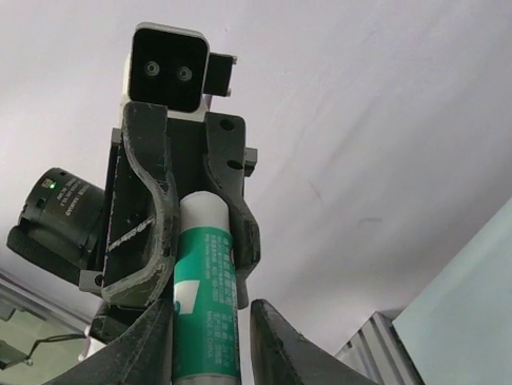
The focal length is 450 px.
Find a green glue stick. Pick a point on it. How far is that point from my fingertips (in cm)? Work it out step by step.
Where the fingertips would meet: at (210, 307), depth ≈ 14.9 cm
Green glue stick: at (204, 301), depth ≈ 12.5 cm
Ahead = object depth - fingertip depth = 12.5 - 14.9 = -2.4 cm
Right of the fingertips ≈ -0.1 cm
Down from the fingertips ≈ -0.4 cm
Straight-line distance = √(ahead² + right² + down²) = √((-2.4)² + (-0.1)² + (-0.4)²) = 2.4 cm
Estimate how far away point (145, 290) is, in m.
0.166
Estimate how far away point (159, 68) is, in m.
0.248
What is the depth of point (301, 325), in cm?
77.7
